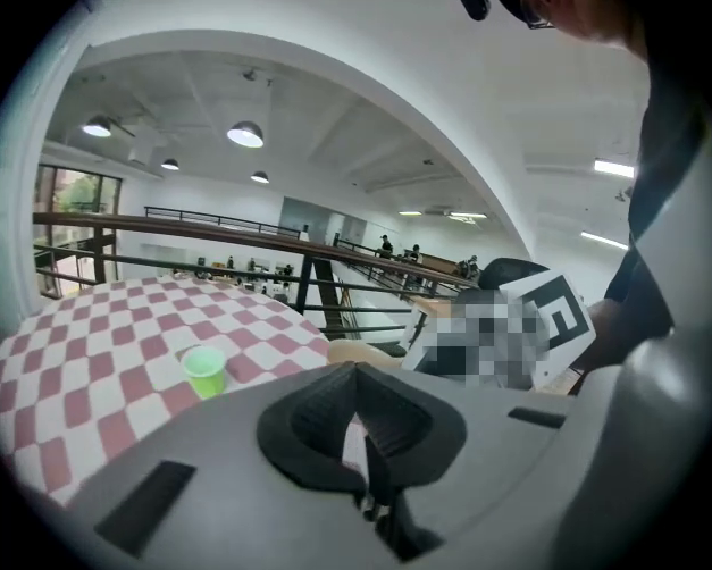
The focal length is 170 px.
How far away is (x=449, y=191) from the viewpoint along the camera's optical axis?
13.950 ft

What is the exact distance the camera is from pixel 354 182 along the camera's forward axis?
5.888 m

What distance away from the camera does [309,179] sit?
5221 mm

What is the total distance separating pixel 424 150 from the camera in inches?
119.03

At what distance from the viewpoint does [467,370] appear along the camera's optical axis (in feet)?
0.481

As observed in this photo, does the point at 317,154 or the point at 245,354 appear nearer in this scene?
the point at 245,354

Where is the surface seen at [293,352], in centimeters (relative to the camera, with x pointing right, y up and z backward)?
(-16.5, -18.0, -42.2)

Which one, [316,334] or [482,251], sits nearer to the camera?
[316,334]

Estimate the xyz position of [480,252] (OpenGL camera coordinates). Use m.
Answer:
(3.923, 0.992, -4.624)

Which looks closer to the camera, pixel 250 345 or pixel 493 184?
pixel 250 345

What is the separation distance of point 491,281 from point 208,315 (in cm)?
107.5

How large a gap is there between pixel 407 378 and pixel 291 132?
5.323 metres

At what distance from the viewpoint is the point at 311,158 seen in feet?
15.265

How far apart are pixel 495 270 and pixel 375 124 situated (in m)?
3.725

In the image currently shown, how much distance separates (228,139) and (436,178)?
19.290ft

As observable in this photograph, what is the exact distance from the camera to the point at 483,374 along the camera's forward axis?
134mm

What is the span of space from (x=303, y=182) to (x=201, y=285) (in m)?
5.933

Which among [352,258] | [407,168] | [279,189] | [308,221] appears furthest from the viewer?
[308,221]

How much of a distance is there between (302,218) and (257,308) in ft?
19.371

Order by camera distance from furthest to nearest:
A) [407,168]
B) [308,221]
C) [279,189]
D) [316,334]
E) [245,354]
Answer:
[308,221] → [279,189] → [407,168] → [316,334] → [245,354]

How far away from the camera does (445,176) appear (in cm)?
360.2

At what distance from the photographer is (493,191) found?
62.27 inches

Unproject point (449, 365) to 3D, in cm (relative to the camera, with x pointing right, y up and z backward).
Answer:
(10.0, -8.6, -16.1)
